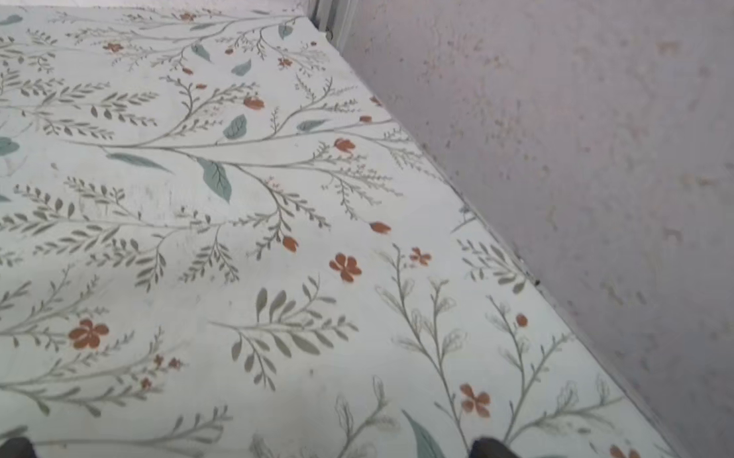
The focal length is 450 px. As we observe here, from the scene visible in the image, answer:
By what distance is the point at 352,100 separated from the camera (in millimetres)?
367

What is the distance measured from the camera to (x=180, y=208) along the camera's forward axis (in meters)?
0.230

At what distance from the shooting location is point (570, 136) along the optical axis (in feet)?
1.037

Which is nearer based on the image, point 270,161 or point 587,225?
point 270,161

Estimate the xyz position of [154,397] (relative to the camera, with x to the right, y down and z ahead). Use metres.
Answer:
(-0.084, 0.062, 0.162)

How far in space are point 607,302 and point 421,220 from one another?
0.116 metres

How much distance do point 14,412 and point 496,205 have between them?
1.067ft

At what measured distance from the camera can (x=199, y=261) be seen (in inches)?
8.31

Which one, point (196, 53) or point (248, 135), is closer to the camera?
point (248, 135)

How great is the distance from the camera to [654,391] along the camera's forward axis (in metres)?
0.291

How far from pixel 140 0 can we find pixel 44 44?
0.129 m

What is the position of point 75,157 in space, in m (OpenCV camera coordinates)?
(-0.172, -0.040, 0.228)

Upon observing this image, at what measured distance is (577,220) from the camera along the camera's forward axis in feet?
1.043

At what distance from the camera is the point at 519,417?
21.8 cm

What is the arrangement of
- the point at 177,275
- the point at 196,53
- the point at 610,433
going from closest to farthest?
the point at 177,275 < the point at 610,433 < the point at 196,53

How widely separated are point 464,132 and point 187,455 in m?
0.306

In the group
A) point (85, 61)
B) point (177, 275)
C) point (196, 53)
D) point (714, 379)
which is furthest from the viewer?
point (196, 53)

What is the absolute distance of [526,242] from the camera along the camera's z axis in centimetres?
34.8

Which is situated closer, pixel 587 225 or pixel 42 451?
pixel 42 451

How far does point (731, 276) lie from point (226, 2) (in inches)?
17.39

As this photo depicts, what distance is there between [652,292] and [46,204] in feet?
1.081

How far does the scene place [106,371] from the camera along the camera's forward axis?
0.160 meters

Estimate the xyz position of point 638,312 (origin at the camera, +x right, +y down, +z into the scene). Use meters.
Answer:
(0.143, 0.043, 0.294)
